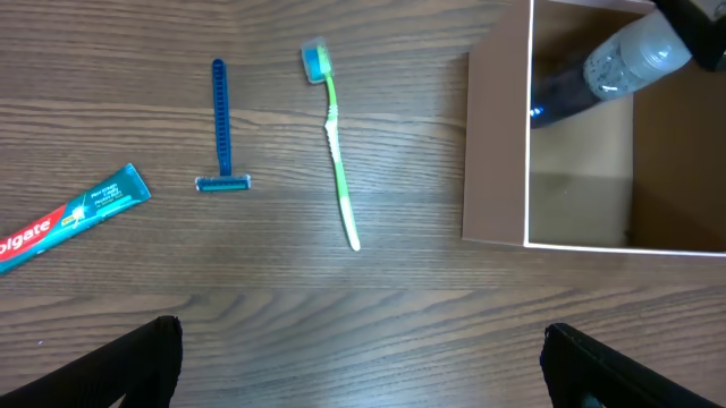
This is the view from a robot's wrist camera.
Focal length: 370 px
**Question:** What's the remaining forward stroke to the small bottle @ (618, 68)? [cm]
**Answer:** 19.8 cm

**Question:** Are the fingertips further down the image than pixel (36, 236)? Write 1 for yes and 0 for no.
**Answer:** 1

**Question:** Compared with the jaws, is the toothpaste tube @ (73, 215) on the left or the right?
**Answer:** left

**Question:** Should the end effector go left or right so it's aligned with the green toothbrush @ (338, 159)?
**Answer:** left

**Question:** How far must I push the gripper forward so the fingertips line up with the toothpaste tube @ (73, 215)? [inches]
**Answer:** 7.2 in

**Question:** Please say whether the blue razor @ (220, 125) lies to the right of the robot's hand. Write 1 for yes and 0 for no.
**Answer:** 0

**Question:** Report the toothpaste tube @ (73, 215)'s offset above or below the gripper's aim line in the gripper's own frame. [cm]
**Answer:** down: 6.2 cm

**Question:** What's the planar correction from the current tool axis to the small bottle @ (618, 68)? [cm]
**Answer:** right: 17.7 cm, up: 4.6 cm

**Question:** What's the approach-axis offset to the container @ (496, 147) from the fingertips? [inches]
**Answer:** 8.5 in

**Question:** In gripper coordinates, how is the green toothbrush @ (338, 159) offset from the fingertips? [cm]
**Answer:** left: 2.2 cm, down: 3.6 cm, forward: 24.2 cm

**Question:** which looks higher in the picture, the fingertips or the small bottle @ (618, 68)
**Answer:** the small bottle @ (618, 68)

